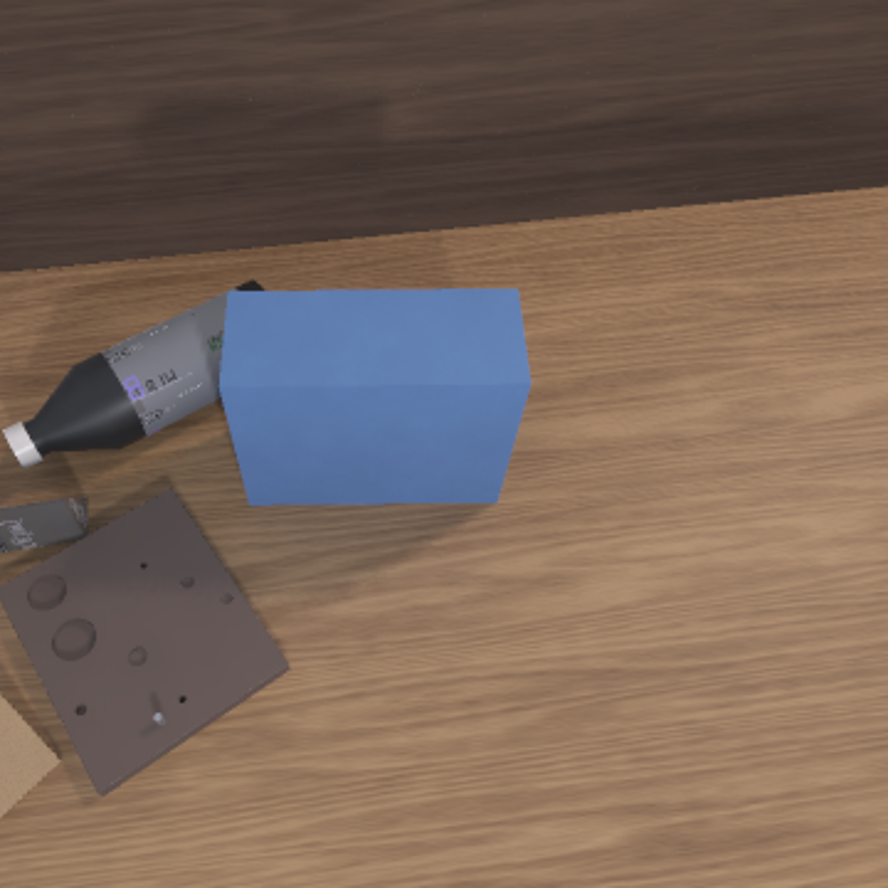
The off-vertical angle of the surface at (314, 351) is 90 degrees.
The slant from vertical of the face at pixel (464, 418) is 0 degrees.
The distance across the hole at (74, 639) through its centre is 1.1 inches.
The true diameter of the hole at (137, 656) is 0.5 inches.
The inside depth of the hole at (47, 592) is 0.2 inches.
